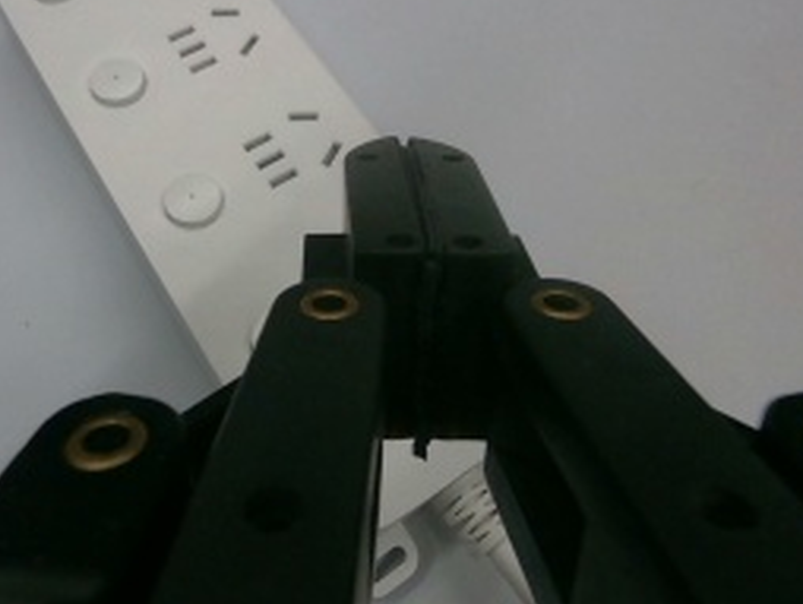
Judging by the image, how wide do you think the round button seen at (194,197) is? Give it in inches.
0.6in
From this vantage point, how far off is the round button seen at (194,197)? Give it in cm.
17.0cm
